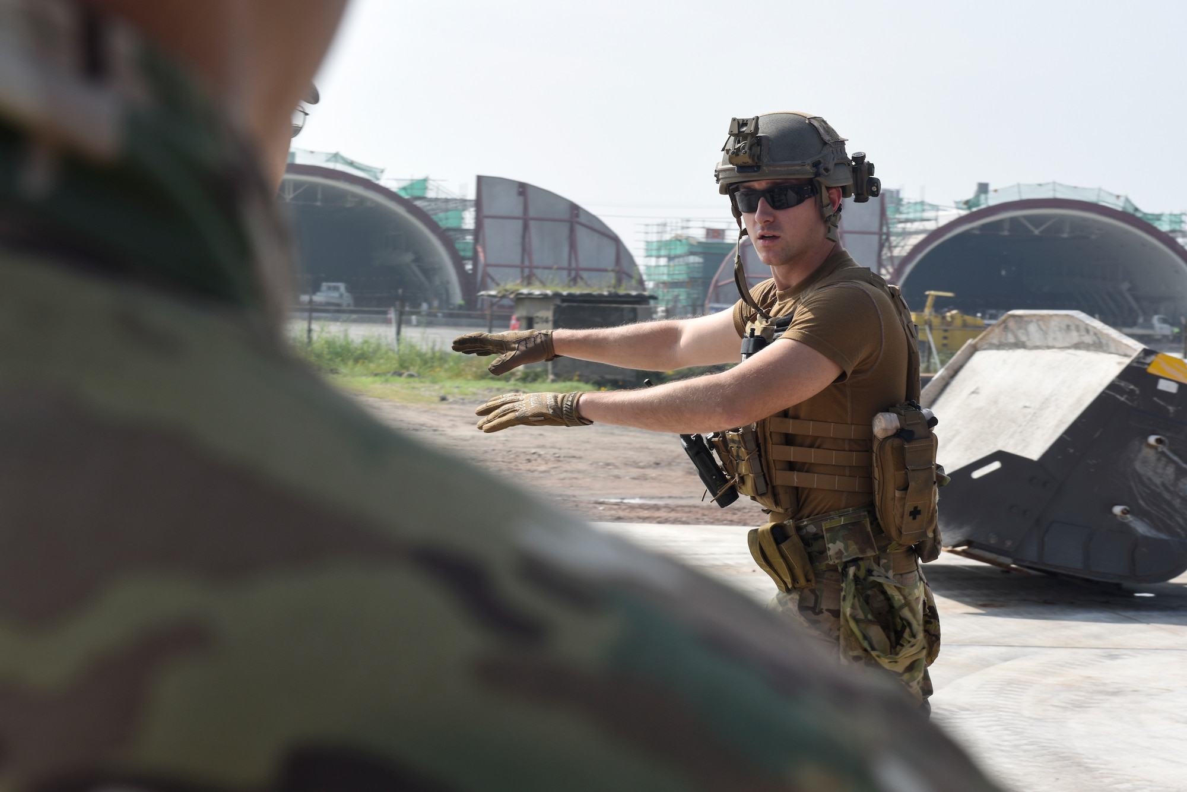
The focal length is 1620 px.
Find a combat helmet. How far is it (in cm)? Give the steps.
Location: (792, 161)
Edge pixels: (716, 176), (872, 164)
Span in pixels = sqrt((872 - 716)^2 + (176 - 164)^2) = 156 px
Actual span: about 28.0 cm
Depth = focal length * actual span / span in pixels = 1620 * 28.0 / 156 = 290.8 cm
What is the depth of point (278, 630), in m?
1.27
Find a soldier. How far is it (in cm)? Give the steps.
Location: (776, 393)
Edge pixels: (733, 122), (923, 706)
Span in pixels = sqrt((923 - 733)^2 + (706 - 122)^2) = 614 px
Actual span: about 105.4 cm
Depth = focal length * actual span / span in pixels = 1620 * 105.4 / 614 = 278.1 cm
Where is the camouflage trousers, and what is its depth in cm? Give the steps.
Location: (865, 599)
Edge pixels: (799, 521), (929, 694)
Span in pixels = sqrt((929 - 799)^2 + (694 - 521)^2) = 216 px
Actual span: about 36.9 cm
Depth = focal length * actual span / span in pixels = 1620 * 36.9 / 216 = 276.8 cm
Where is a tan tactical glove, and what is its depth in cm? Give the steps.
Location: (530, 411)
Edge pixels: (475, 413), (591, 420)
Span in pixels = sqrt((591 - 475)^2 + (420 - 413)^2) = 116 px
Actual span: about 19.7 cm
Depth = focal length * actual span / span in pixels = 1620 * 19.7 / 116 = 275.1 cm
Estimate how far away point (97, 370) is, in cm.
127.2
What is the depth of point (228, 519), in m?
1.27
